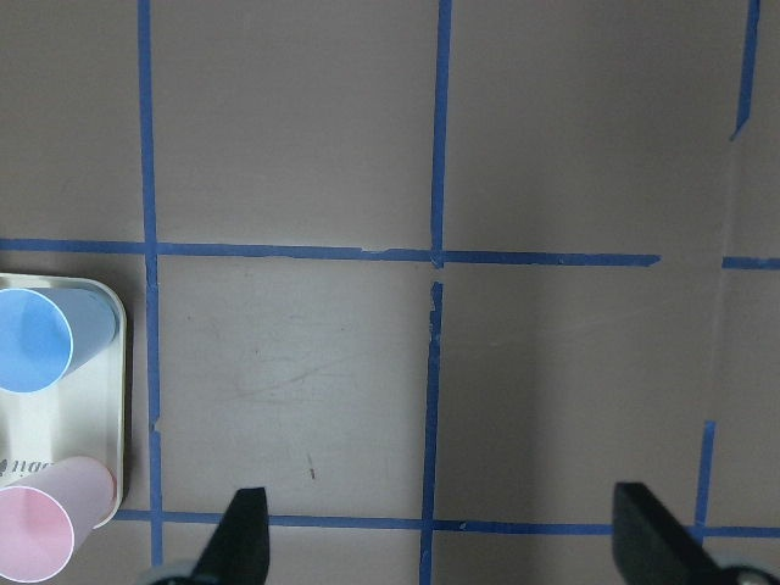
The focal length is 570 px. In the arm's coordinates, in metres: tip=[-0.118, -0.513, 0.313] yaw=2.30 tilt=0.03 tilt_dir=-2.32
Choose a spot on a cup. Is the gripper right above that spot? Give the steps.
Cup: pixel (39, 350)
Where the gripper would land: (412, 332)
Gap right in the picture ≈ -0.301 m
Gap up in the picture ≈ -0.003 m
Picture right, in the arm's axes = (cos(yaw), sin(yaw)) = (cos(2.30), sin(2.30)) = (-0.666, 0.746)
Picture up, in the arm's axes = (-sin(yaw), cos(yaw)) = (-0.746, -0.666)
Move = gap right × picture right + gap up × picture up = -0.301 × (-0.666, 0.746) + (-0.003) × (-0.746, -0.666) = (0.203, -0.223) m
Target = tip + move = (-0.118, -0.513) + (0.203, -0.223) = (0.085, -0.736) m
Distance to move = √(0.203² + (-0.223)²) = 0.302 m
Lined up (within 0.02 m)? 0.302 ≥ 0.02, so no
